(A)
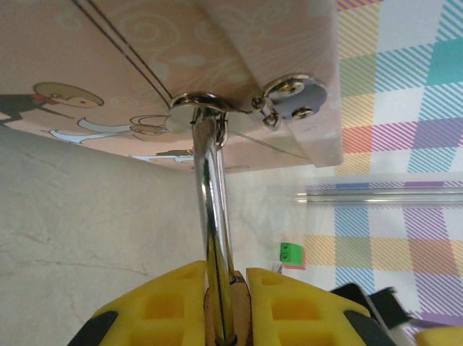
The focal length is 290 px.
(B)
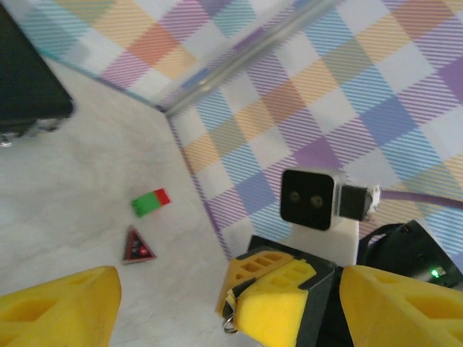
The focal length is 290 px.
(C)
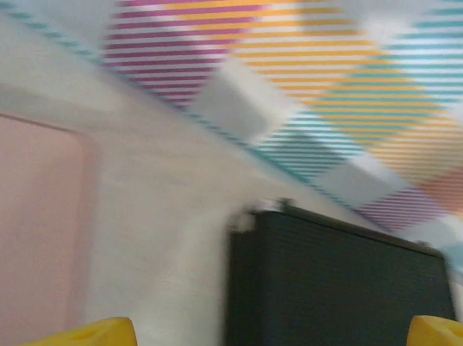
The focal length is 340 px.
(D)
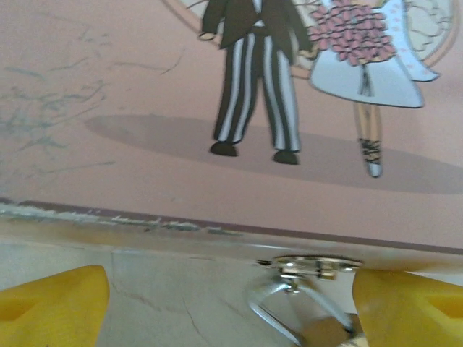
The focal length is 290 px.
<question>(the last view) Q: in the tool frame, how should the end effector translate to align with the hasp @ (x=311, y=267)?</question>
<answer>Right: 2.5 centimeters; up: 0.9 centimeters</answer>
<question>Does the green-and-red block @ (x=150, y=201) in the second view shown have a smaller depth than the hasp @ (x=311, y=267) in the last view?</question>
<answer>No</answer>
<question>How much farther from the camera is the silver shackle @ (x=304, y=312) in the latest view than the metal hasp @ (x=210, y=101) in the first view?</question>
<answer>7.4 centimeters</answer>
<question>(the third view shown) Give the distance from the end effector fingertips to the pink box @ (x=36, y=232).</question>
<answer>21.5 centimeters</answer>
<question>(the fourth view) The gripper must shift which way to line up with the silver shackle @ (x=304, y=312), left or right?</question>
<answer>Right</answer>
